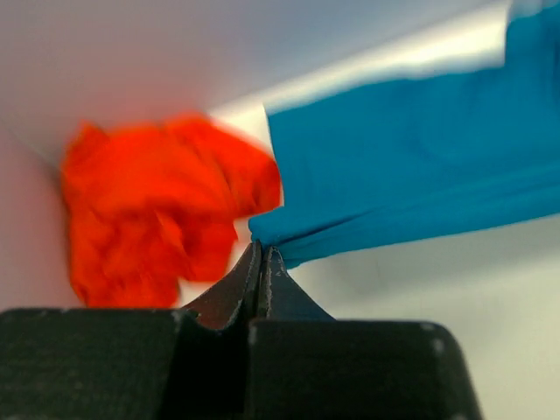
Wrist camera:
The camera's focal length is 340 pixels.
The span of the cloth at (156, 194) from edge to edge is 0.245 m.
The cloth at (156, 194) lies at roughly 0.361 m from the camera.
